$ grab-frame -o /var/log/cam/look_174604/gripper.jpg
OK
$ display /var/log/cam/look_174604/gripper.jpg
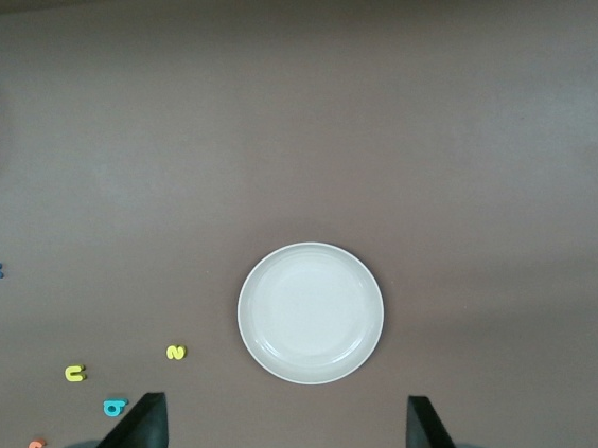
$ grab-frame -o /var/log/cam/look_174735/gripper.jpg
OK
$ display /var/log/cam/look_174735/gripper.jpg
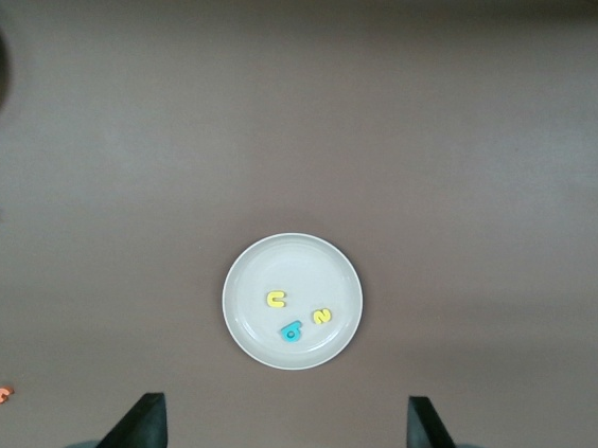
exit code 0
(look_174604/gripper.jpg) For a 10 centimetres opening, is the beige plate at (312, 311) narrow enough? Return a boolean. false
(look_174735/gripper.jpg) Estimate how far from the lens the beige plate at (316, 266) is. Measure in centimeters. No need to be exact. ~59 centimetres
